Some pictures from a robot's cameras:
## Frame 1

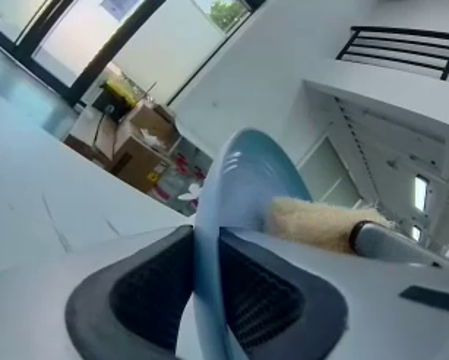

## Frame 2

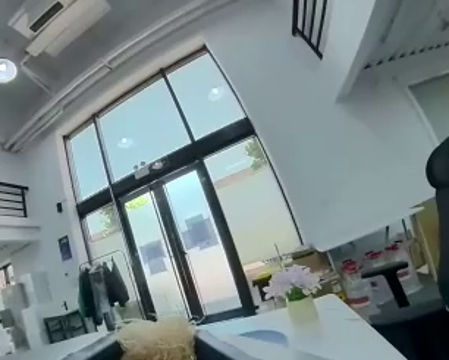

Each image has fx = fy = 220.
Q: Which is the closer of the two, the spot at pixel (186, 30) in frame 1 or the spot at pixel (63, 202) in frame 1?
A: spot at pixel (63, 202) in frame 1
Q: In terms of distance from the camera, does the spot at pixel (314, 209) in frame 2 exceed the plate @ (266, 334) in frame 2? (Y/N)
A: Y
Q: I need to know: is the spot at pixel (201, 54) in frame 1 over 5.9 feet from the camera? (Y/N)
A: Y
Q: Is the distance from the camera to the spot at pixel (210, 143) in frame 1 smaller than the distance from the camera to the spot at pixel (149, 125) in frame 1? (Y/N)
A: N
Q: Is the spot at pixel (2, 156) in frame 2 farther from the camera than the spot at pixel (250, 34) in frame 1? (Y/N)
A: Y
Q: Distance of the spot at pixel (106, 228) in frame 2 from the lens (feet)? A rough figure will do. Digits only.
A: 11
